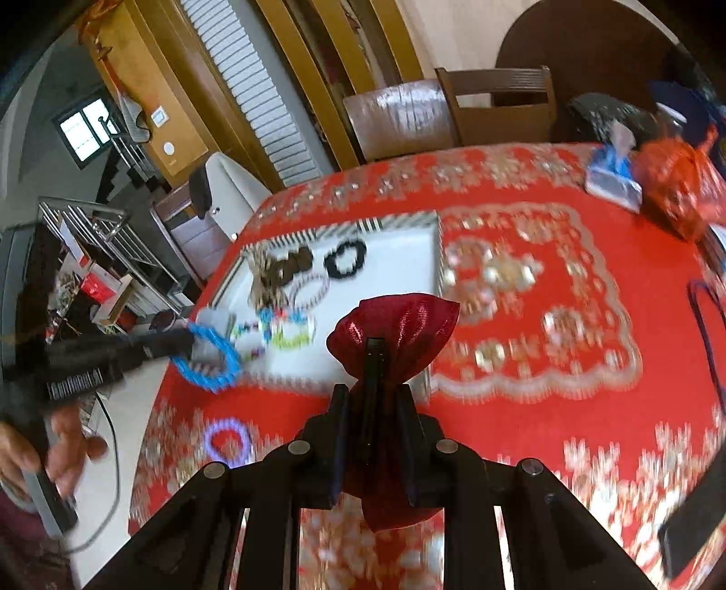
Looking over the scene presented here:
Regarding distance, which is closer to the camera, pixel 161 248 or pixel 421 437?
pixel 421 437

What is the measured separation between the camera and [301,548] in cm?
18.1

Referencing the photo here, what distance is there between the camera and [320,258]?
0.394 meters

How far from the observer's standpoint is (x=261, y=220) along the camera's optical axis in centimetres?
58.2

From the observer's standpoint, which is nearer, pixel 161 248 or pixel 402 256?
pixel 402 256

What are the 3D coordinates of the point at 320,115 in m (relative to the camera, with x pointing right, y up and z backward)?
(-0.173, 0.783, -0.838)

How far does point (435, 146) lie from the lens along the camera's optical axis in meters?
0.823

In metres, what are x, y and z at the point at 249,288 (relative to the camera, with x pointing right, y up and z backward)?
(-0.187, 0.054, -0.421)

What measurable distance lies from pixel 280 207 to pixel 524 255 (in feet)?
1.720

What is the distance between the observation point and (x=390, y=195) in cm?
45.1

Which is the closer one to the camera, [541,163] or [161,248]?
[541,163]

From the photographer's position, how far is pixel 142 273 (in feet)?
5.455

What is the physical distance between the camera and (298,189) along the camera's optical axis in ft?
2.019

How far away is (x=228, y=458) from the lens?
25.4cm

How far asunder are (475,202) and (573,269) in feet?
0.601

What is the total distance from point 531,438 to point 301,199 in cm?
59.2

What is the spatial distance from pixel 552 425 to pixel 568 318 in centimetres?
11.0

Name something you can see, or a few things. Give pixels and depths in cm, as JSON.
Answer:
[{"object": "soft red bow", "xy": [399, 327], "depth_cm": 12.0}]
